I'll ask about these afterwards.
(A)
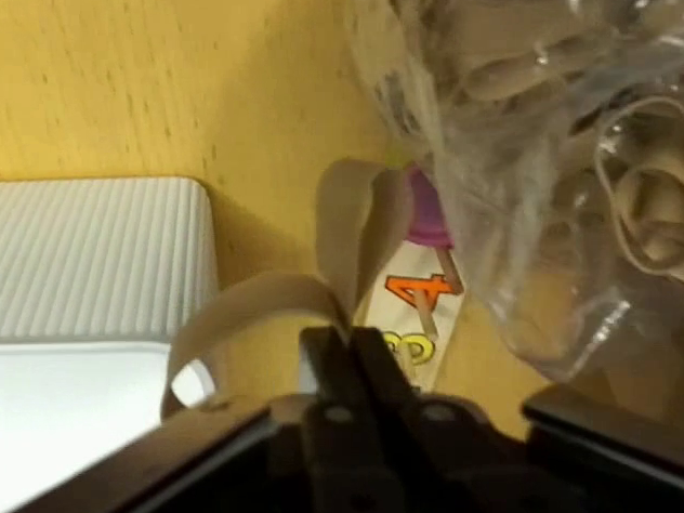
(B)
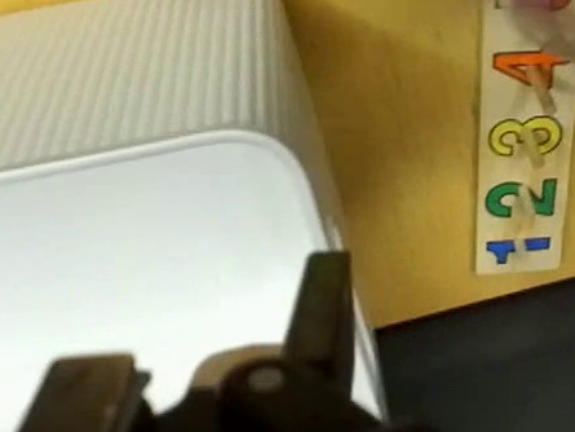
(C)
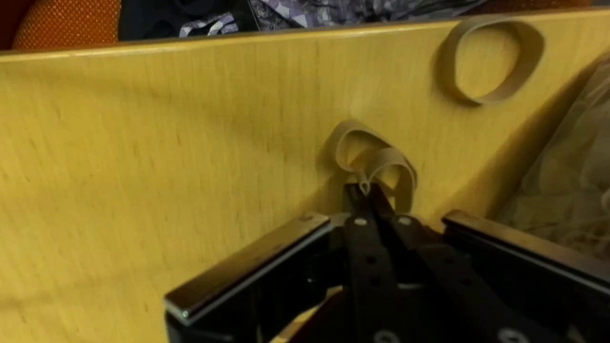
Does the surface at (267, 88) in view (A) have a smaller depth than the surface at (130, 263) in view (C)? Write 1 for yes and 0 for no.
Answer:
0
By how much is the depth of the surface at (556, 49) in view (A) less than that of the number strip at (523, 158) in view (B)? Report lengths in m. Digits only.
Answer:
0.273
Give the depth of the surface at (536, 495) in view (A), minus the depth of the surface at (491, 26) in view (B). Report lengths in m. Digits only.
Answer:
-0.373
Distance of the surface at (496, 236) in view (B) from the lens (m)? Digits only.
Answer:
0.564
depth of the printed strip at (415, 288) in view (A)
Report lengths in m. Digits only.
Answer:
0.483
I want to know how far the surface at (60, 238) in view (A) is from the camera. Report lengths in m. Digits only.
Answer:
0.373
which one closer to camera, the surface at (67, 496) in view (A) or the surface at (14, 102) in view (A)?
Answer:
surface at (67, 496) in view (A)
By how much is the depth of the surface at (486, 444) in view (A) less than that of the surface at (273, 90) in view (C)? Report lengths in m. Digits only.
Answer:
0.039
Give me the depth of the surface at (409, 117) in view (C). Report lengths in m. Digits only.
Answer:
0.173
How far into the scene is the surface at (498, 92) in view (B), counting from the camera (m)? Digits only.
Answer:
0.499
